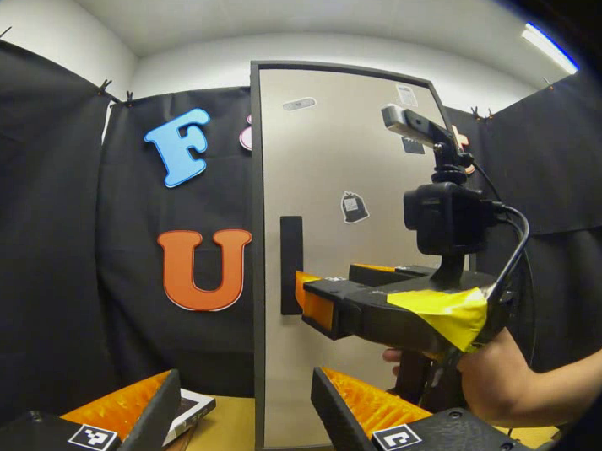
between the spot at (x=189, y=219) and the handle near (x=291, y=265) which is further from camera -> The spot at (x=189, y=219).
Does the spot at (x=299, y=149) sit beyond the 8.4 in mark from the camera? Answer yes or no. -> Yes.
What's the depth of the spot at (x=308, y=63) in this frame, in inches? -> Approx. 17.4 in.
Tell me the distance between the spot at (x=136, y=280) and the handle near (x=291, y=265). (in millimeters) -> Approx. 652 mm.
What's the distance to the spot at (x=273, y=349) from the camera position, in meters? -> Approx. 0.347 m.
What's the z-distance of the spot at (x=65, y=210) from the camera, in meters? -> Approx. 0.597 m.
